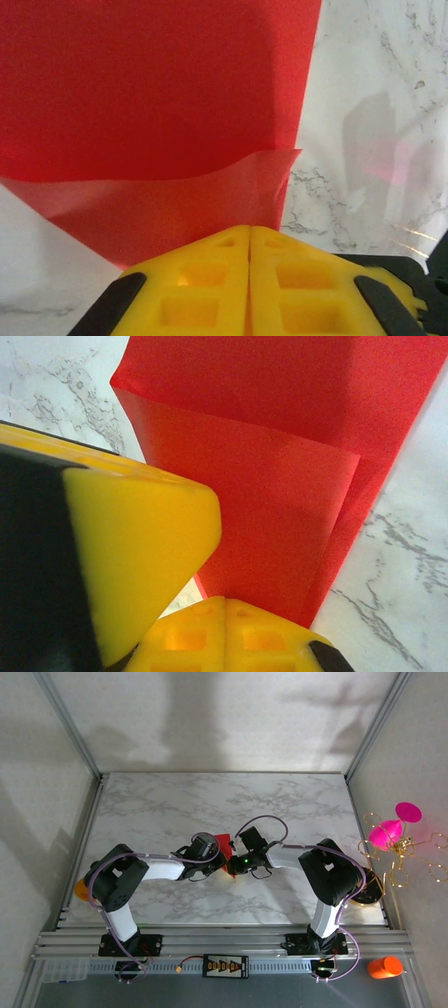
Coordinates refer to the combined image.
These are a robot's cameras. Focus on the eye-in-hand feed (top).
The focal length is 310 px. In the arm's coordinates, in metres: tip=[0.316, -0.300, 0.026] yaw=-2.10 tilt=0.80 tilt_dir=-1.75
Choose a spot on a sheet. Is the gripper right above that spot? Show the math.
Sheet: pixel (176, 202)
Going straight down, the gripper lands at: (230, 230)
Error right in the picture ~ -0.018 m
Error up in the picture ~ 0.014 m
Picture right, in the arm's axes = (cos(yaw), sin(yaw)) = (cos(-2.10), sin(-2.10)) = (-0.505, -0.863)
Picture up, in the arm's axes = (-sin(yaw), cos(yaw)) = (0.863, -0.505)
Move = error right * picture right + error up * picture up = -0.018 * (-0.505, -0.863) + 0.014 * (0.863, -0.505) = (0.021, 0.008) m
Goal = tip + move = (0.316, -0.300) + (0.021, 0.008) = (0.337, -0.292) m
Distance to move = sqrt(0.021**2 + 0.008**2) = 0.022 m
Lined up (within 0.02 m)? 0.022 >= 0.02, so no
